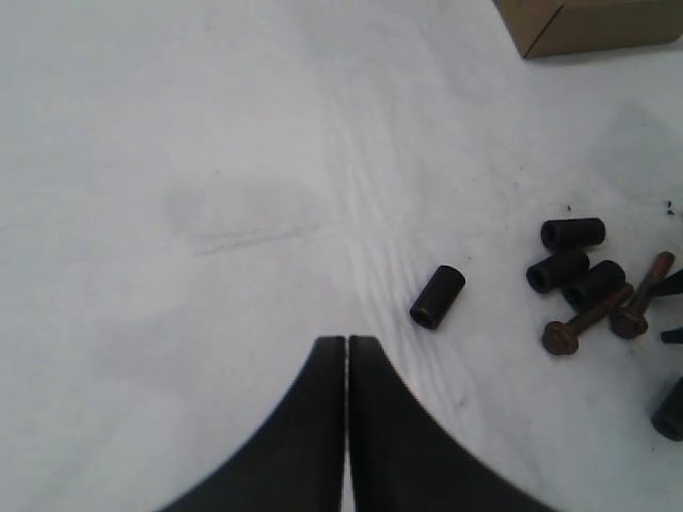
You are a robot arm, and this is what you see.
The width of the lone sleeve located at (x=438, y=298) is 17 mm.
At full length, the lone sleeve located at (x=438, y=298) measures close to 36 mm.
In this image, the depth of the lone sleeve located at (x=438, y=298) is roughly 285 mm.
